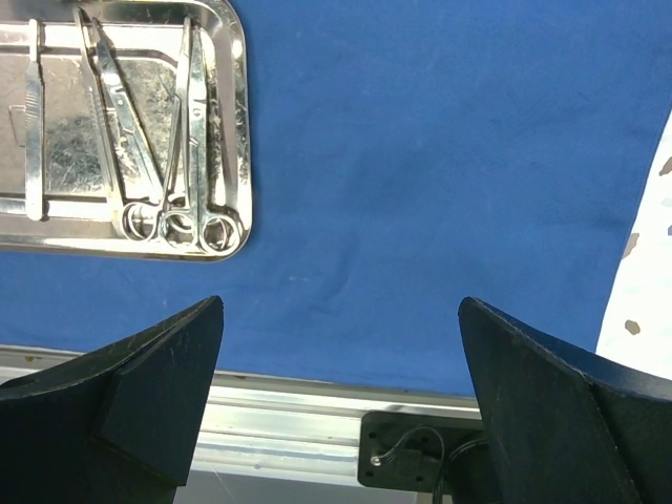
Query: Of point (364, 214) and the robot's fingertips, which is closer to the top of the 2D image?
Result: Point (364, 214) is nearer the top of the 2D image than the robot's fingertips.
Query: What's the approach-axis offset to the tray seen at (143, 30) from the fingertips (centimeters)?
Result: Looks like 17 cm.
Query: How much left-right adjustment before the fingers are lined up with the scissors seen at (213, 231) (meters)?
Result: Looks like 0.09 m left.
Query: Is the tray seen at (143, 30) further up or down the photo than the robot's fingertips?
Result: The tray seen at (143, 30) is further up in the photo.
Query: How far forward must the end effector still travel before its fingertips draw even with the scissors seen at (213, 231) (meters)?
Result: About 0.11 m, forward only.
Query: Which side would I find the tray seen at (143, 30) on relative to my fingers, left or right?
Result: From what I can see, left.
